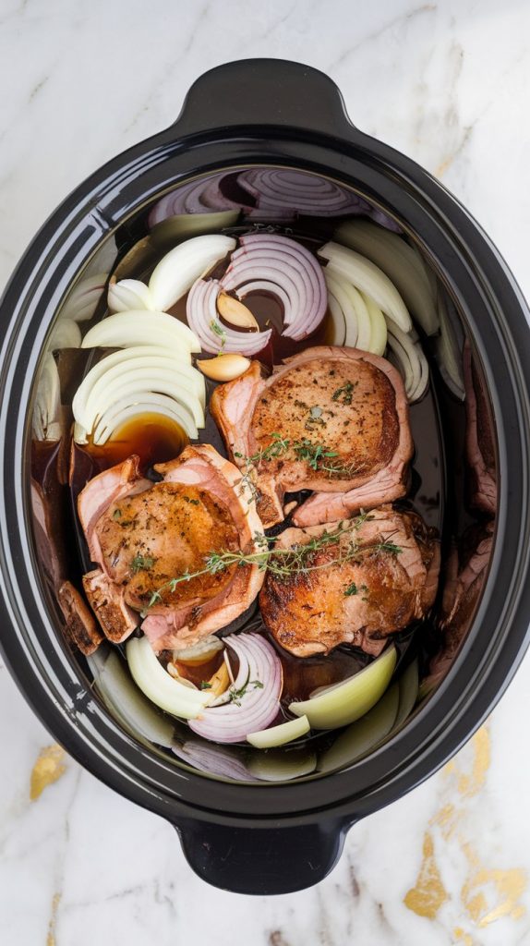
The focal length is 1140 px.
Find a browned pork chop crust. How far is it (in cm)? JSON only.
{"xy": [168, 547], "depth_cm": 56.6}
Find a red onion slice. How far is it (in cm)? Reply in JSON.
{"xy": [251, 697], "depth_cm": 56.8}
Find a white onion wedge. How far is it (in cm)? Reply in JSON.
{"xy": [136, 390], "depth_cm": 57.5}
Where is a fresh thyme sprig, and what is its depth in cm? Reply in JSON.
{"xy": [284, 556], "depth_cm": 56.9}
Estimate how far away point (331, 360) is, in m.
0.574
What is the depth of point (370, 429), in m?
0.568
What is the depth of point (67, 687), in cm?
51.6
